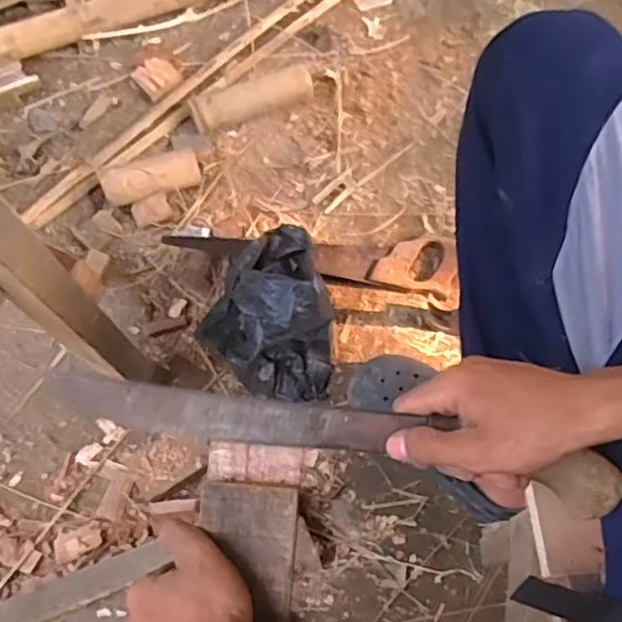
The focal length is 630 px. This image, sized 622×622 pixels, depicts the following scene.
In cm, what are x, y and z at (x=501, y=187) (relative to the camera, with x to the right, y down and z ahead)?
(14.2, -8.6, 48.2)

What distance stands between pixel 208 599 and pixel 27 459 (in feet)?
1.793

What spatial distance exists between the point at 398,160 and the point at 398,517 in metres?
0.533

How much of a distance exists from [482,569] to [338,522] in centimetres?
18.6

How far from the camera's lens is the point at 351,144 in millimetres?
996

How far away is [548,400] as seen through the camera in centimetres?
34.6

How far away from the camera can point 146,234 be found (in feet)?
3.152

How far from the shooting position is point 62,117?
1.058 m

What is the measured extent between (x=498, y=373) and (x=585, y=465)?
0.297ft

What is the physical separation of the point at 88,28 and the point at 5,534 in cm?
76.3

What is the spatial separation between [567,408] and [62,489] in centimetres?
64.4

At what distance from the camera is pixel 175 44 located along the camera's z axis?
1.124 meters

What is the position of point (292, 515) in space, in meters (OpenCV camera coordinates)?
(-0.011, 0.131, 0.380)

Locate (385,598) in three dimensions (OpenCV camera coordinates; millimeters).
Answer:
(90, 349, 706)

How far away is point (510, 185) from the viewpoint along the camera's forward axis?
1.559 feet

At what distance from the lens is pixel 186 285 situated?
3.032 ft

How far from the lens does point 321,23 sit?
1116mm

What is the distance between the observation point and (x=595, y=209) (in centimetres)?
41.6
